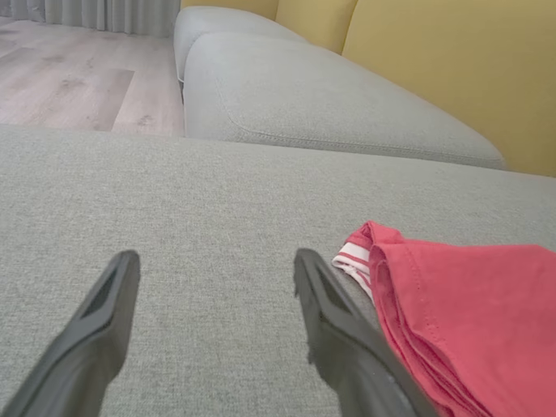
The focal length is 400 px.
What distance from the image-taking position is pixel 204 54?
1191 millimetres

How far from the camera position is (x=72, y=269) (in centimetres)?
21.2

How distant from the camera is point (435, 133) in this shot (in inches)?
30.17

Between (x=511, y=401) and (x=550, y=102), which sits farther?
(x=550, y=102)

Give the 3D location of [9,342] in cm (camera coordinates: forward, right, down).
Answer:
(16.6, -12.7, 6.4)

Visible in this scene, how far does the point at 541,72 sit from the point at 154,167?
0.785 meters

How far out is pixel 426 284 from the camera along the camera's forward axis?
0.223 meters

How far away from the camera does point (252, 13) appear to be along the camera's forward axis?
2.423 metres

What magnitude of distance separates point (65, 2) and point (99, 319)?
3.886m

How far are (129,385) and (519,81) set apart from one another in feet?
3.045

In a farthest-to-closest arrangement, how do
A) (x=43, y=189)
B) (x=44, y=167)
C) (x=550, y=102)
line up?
1. (x=550, y=102)
2. (x=44, y=167)
3. (x=43, y=189)

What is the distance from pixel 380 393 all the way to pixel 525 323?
0.628 feet

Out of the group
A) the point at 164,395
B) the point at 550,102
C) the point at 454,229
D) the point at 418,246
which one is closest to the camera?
the point at 164,395

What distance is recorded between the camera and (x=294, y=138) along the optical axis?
2.150ft

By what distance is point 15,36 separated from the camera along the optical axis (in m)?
2.475

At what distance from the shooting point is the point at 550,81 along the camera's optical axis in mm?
790

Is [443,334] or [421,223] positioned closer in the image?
[443,334]

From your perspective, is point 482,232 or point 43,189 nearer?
point 43,189

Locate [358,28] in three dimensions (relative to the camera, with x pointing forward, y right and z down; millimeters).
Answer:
(1553, 292, -665)

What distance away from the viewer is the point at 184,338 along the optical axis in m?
0.193

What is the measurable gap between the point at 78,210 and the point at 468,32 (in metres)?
1.025

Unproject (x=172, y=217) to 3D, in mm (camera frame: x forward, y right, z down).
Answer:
(277, -76, 6)

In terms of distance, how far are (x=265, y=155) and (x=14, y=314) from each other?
11.69 inches
